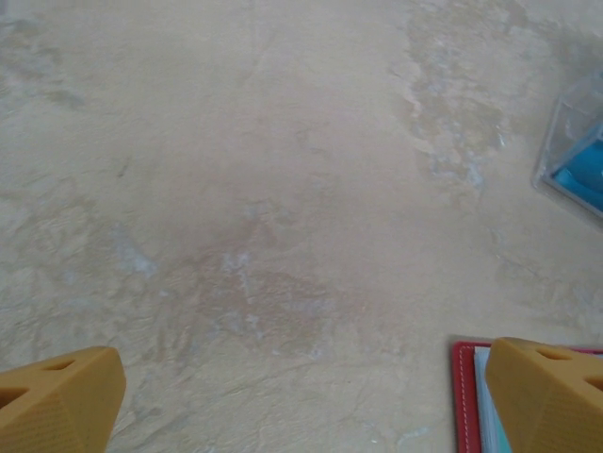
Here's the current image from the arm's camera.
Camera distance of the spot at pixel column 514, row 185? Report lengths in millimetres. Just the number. 261
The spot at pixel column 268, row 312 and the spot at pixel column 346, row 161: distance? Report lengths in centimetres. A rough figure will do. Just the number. 11
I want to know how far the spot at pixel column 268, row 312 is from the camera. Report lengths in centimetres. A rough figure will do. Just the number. 20
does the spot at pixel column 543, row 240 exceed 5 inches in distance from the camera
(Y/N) Y.
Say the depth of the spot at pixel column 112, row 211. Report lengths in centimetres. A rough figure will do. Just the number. 19
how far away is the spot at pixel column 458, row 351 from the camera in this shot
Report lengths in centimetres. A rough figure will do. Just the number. 21
